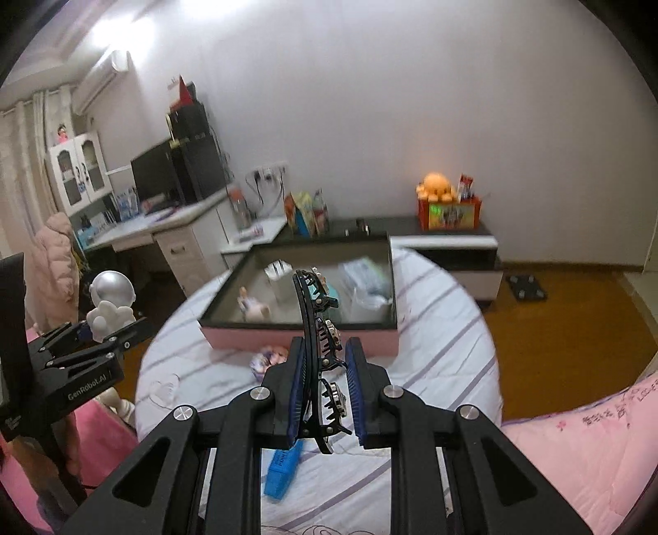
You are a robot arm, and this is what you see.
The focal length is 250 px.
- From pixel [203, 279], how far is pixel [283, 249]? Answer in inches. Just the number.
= 38.8
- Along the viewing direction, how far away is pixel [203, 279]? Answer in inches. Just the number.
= 51.2
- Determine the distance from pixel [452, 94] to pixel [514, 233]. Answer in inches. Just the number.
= 37.2
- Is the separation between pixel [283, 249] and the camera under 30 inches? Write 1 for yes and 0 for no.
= 1
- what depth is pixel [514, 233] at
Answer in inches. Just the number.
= 50.6
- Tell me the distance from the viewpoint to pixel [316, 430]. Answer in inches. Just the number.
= 3.7
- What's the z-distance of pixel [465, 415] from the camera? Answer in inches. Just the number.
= 2.4
